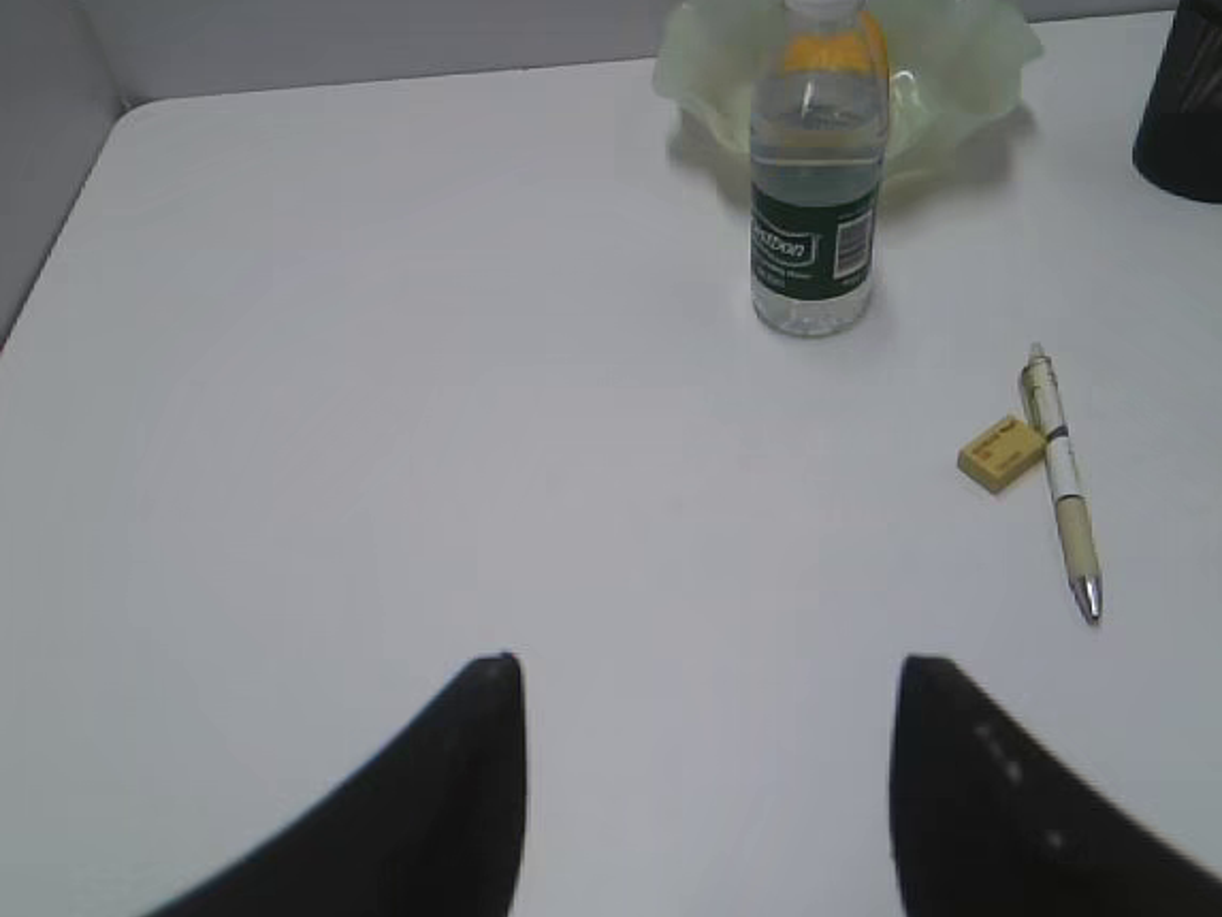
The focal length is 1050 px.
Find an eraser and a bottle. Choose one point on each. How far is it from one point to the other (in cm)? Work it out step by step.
Eraser: pixel (1007, 446), depth ≈ 44.3 cm
Bottle: pixel (817, 124), depth ≈ 43.2 cm
Difference in the image plane ≈ 15.5 cm
Depth difference = 44.3 - 43.2 = 1.1 cm
Distance = √(difference in the image plane² + depth difference²) = √(15.5² + 1.1²) = 15.5 cm
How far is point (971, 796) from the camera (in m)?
0.090
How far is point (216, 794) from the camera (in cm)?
36.6
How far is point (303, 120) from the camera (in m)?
0.658
